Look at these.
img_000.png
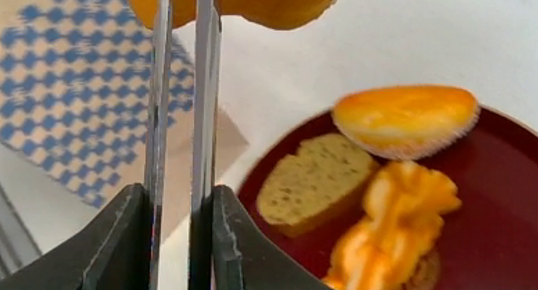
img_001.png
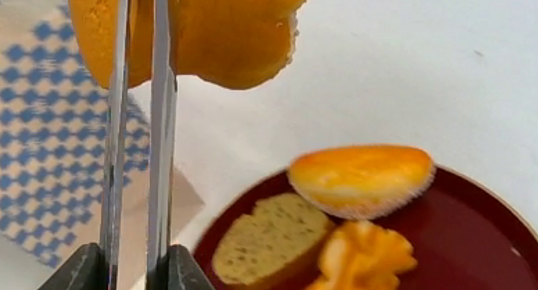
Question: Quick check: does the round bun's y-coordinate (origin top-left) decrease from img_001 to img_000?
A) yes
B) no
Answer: A

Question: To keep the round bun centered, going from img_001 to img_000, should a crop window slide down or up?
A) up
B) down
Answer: A

